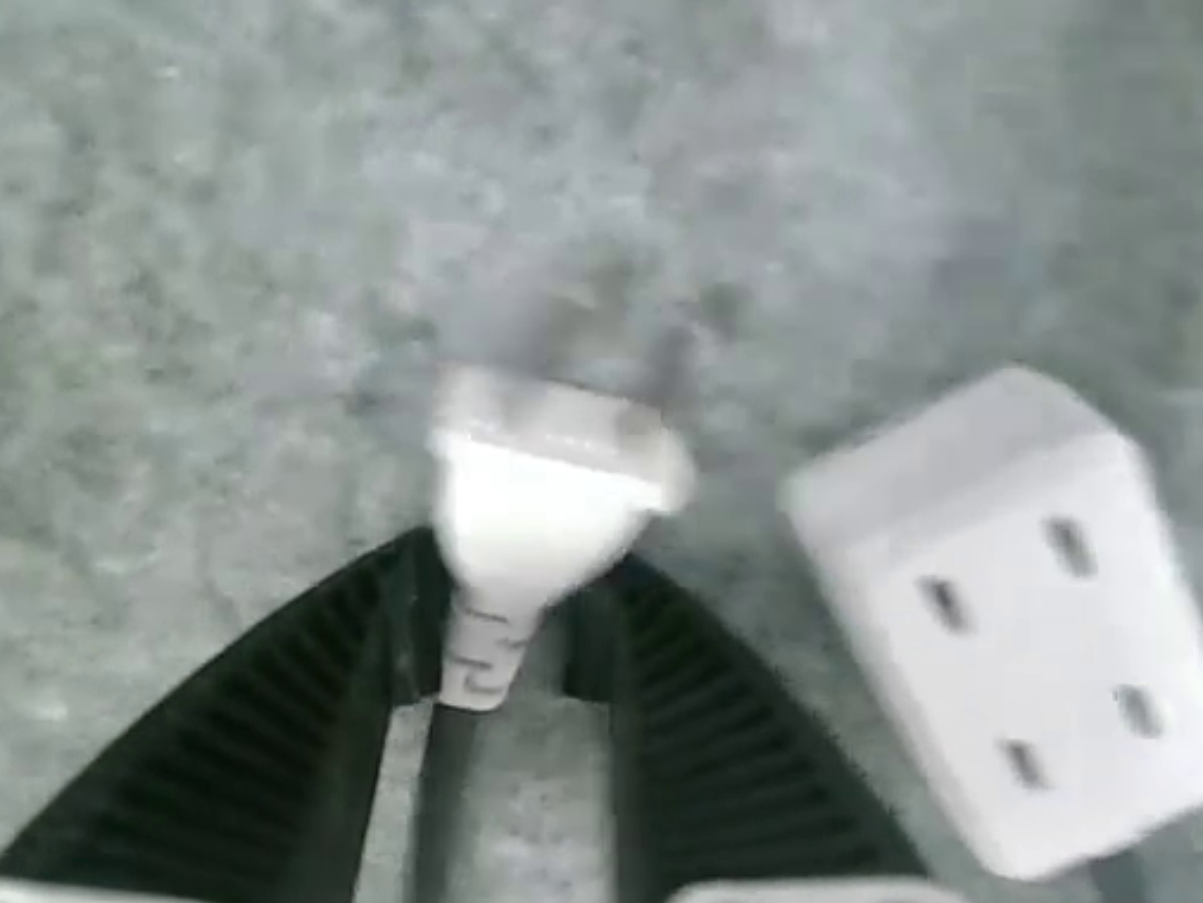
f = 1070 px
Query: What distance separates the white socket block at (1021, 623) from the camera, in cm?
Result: 10.1 cm
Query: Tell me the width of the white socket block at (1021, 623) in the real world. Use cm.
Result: 3.1 cm
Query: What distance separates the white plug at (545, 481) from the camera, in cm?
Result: 10.3 cm
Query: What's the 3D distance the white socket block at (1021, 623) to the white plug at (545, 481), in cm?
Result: 4.6 cm
